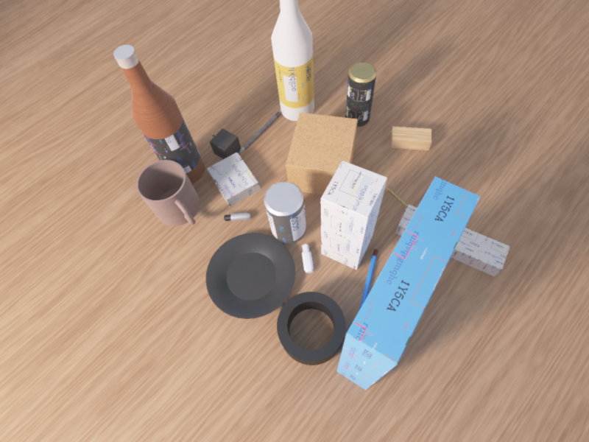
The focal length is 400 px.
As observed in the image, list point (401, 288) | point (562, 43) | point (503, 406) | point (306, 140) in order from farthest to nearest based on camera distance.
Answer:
point (562, 43)
point (306, 140)
point (503, 406)
point (401, 288)

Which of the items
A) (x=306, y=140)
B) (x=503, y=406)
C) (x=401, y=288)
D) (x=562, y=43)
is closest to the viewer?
(x=401, y=288)

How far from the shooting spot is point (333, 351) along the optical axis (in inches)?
24.02

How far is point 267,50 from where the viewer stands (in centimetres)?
99.3

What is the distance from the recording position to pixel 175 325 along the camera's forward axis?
2.271 feet

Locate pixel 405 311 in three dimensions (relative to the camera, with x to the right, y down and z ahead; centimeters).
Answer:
(10.5, 8.7, 37.8)

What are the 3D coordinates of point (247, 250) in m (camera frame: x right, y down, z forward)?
(-0.089, 0.054, 0.742)

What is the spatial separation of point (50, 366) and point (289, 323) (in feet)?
1.355

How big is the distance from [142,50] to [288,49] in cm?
50.6

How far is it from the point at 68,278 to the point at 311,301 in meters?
0.464

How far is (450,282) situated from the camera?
2.283ft

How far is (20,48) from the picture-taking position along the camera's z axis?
3.468ft

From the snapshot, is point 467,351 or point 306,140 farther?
point 306,140

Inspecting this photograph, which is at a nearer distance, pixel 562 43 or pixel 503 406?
pixel 503 406

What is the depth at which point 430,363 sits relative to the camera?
2.093 feet

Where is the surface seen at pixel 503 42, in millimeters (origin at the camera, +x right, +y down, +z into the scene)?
(502, -428, 953)

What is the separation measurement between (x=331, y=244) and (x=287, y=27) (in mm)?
385

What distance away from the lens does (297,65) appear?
2.457 feet

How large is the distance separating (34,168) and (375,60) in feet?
2.672

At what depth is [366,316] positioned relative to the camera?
37.9cm

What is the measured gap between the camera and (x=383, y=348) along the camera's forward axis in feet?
1.196

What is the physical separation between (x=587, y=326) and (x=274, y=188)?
55.9 centimetres

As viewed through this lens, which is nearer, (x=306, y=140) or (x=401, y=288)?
(x=401, y=288)
